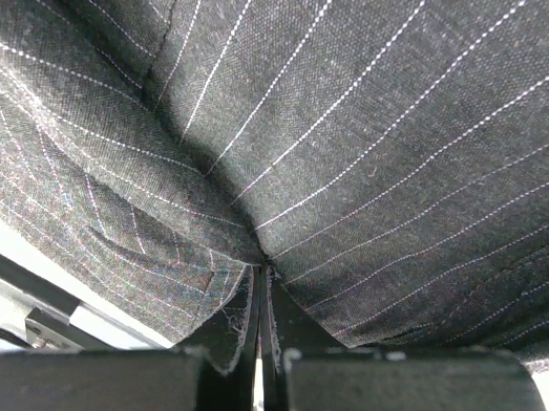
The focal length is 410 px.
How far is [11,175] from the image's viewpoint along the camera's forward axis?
0.537ft

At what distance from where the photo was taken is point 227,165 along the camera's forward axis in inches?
4.94

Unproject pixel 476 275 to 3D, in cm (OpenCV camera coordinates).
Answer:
(5.8, 2.0, 11.7)

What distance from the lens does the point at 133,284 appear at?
179 millimetres

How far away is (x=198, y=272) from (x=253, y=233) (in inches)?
1.52

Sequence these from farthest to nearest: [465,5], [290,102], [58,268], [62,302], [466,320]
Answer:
[62,302] → [58,268] → [466,320] → [290,102] → [465,5]

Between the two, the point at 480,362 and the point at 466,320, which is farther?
the point at 466,320

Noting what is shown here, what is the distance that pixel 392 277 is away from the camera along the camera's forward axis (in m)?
0.128

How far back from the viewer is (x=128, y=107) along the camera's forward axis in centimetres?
11.4

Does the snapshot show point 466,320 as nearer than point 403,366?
No

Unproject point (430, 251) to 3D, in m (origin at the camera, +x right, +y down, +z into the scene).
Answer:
(0.044, 0.013, 0.117)

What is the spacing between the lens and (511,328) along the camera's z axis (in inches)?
4.51

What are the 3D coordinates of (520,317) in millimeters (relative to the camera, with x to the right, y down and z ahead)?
(68, 31, 113)

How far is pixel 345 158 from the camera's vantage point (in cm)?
10.4

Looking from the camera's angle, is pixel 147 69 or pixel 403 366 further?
pixel 147 69

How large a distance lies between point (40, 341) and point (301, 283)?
252 mm

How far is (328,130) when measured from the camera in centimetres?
10.2

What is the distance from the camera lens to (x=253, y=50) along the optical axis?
10.0 cm

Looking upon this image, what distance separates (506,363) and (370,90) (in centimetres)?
7.1

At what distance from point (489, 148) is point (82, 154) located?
4.21 inches

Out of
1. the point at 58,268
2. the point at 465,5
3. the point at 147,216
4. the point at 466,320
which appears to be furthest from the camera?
the point at 58,268

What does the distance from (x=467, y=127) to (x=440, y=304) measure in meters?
0.060
